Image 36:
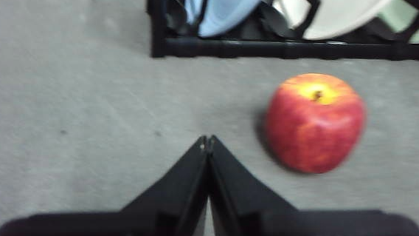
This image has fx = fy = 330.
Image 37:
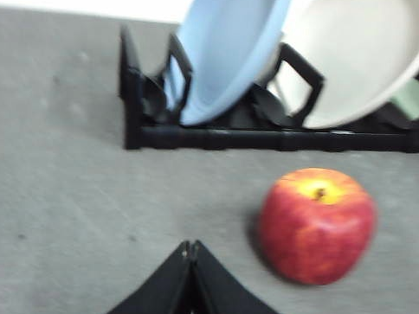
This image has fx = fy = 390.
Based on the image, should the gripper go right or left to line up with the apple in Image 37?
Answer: right
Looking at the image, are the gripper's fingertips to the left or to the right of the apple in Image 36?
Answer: left
